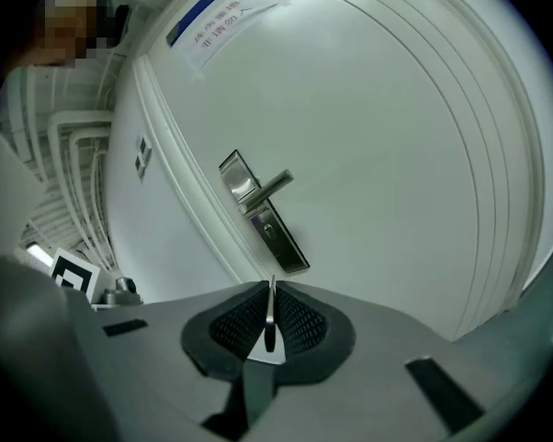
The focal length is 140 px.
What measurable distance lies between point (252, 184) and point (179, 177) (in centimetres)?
25.3

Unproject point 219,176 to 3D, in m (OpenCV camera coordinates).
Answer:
(-0.149, -0.115, 0.334)

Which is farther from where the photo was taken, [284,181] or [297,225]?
[297,225]

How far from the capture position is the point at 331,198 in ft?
0.852

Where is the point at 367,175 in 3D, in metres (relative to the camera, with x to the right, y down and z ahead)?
(0.168, -0.082, 0.220)

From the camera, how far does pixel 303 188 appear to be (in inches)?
10.70

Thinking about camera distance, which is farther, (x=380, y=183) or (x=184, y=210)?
(x=184, y=210)

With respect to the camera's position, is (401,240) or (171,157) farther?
(171,157)

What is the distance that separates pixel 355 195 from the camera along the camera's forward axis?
24.1 cm

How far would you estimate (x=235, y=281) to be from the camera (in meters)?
0.416

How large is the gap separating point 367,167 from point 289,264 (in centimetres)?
27.6

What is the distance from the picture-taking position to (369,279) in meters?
0.286

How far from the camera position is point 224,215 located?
14.55 inches

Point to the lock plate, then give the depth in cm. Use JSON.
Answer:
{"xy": [265, 226], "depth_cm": 32.4}

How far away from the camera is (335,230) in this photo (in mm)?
278

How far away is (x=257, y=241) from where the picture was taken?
14.30 inches

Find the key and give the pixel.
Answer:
(271, 312)

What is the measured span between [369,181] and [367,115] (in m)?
0.121

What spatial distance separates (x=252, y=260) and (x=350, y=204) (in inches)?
11.64
